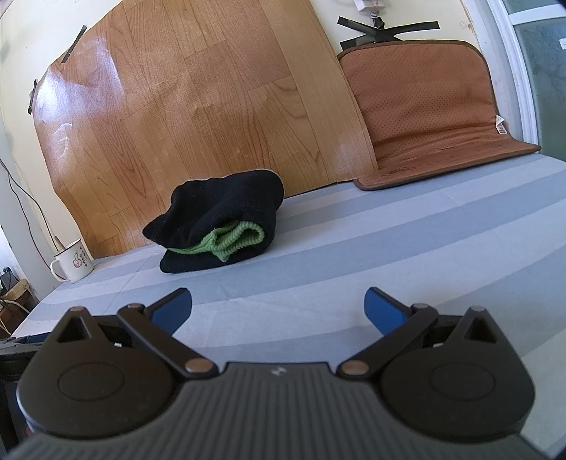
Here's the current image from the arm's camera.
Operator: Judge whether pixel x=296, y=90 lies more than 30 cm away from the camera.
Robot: yes
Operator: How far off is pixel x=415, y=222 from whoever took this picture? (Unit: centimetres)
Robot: 23.4
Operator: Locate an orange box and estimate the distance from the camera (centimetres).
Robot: no orange box in view
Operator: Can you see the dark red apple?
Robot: no
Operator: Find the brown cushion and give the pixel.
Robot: x=425, y=105
